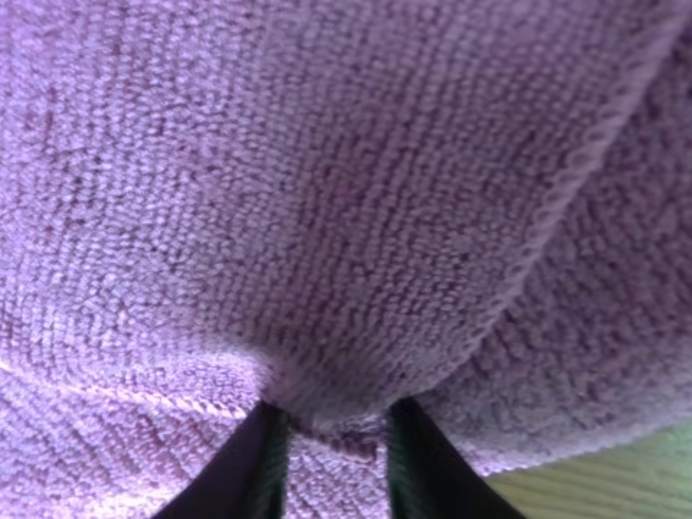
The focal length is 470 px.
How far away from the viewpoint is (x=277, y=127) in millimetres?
71

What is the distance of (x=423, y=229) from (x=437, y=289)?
0.011 metres

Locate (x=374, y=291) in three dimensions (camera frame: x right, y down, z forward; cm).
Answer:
(0.5, 0.6, 8.0)

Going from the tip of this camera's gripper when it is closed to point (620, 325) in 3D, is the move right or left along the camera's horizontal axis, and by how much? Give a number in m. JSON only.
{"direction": "right", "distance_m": 0.050}

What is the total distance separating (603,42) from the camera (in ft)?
0.210

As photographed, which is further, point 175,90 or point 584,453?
point 584,453

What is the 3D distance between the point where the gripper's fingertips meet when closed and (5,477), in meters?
0.078

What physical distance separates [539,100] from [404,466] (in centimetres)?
5.9

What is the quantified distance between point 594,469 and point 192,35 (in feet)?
0.366

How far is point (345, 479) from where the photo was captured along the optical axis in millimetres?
99

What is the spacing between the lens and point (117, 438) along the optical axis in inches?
3.88

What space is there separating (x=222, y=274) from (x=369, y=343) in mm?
29

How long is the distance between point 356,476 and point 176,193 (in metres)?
0.068

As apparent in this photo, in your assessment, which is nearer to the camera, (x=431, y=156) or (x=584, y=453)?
(x=431, y=156)

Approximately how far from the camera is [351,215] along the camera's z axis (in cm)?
7.6

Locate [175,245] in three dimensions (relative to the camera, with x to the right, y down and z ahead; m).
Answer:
(-0.029, -0.002, 0.078)

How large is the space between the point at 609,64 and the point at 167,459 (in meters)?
0.108

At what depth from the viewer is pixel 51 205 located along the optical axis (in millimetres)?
76

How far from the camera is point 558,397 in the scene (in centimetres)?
8.7

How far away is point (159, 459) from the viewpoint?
0.099 meters

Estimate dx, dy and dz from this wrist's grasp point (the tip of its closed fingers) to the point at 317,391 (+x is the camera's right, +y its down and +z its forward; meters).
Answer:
(-0.002, -0.009, -0.006)

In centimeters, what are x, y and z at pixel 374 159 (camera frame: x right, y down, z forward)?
(0.4, -1.5, 7.2)

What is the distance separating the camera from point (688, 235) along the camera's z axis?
0.074 m
